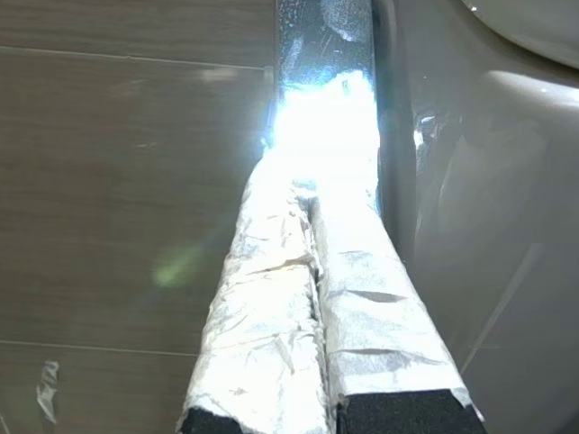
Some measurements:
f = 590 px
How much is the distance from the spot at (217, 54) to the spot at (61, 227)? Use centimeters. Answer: roughly 20.9 cm
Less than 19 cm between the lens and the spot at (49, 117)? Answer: no
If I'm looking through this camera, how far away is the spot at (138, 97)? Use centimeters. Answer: roughly 41.9 cm
